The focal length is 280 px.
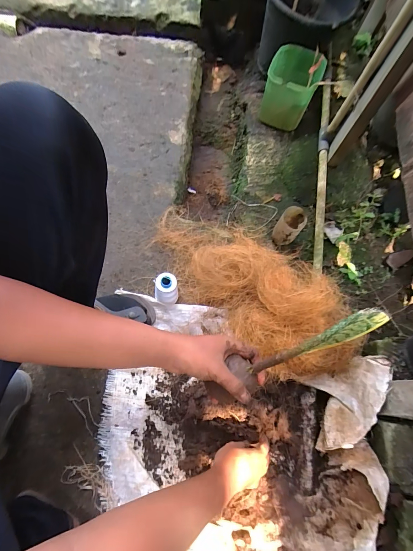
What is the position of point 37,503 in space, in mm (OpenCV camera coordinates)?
(-336, 452, 466)

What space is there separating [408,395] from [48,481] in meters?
0.78

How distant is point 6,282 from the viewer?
309 mm

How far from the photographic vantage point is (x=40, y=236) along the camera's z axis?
0.35 m

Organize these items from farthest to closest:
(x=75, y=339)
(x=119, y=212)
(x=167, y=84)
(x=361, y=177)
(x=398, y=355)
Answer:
(x=167, y=84), (x=361, y=177), (x=119, y=212), (x=398, y=355), (x=75, y=339)

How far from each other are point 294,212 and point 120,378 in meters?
0.61

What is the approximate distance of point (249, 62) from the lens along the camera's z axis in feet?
3.79

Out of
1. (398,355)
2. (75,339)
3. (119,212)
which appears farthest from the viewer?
(119,212)

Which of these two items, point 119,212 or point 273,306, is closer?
point 273,306

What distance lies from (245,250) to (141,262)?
0.28 meters

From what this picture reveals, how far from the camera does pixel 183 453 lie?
56.9 cm

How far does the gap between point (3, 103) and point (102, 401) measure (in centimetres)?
54.7

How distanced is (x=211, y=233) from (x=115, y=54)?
0.74 m

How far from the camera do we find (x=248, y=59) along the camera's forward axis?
45.59 inches

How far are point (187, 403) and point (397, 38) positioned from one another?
866 mm

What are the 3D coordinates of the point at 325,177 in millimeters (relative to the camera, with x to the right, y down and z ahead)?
(318, -256, 849)

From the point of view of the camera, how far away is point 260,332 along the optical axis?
599 mm

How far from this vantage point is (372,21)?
1.00 m

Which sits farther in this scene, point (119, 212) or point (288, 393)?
point (119, 212)

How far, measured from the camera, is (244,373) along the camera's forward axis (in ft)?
1.27

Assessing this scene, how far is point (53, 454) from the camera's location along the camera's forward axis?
0.54 metres

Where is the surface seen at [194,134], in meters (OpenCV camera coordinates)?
(-0.056, -0.496, 1.094)

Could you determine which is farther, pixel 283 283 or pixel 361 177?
pixel 361 177
